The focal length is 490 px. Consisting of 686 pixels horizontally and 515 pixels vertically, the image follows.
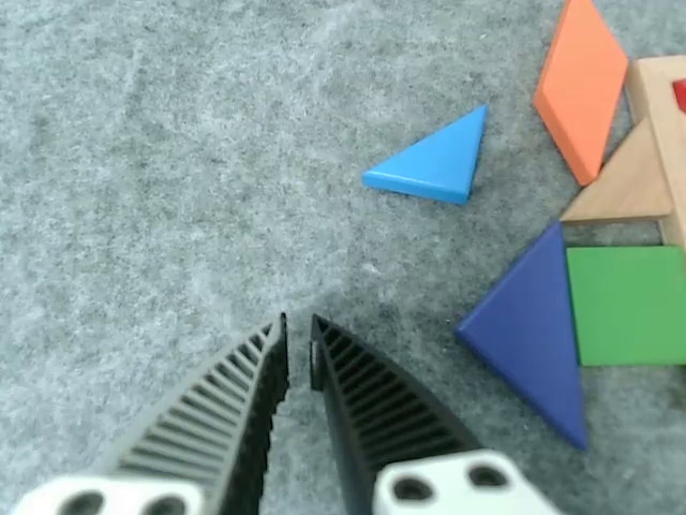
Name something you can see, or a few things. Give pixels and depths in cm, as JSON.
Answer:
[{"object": "green square", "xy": [628, 305], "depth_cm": 14.8}, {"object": "grey table", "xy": [130, 162], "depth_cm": 17.1}]

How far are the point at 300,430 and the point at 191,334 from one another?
0.047 m

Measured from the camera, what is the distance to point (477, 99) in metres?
0.174

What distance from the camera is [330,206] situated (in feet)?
0.548

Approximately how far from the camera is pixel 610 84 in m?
0.163

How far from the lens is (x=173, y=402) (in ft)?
0.312

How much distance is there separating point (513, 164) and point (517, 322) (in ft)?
0.186

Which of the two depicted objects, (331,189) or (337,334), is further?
(331,189)

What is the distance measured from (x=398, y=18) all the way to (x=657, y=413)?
0.519 ft

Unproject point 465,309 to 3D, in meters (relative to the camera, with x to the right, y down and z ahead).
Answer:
(0.044, 0.019, 0.159)

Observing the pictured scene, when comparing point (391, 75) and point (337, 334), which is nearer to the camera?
point (337, 334)

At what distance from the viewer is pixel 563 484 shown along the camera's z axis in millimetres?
148

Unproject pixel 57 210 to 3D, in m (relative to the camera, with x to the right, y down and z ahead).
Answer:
(-0.094, -0.014, 0.168)

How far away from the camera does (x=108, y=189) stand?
16.9 cm

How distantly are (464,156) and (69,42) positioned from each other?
5.82 inches

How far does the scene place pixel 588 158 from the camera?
159mm

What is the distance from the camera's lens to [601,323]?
0.147m
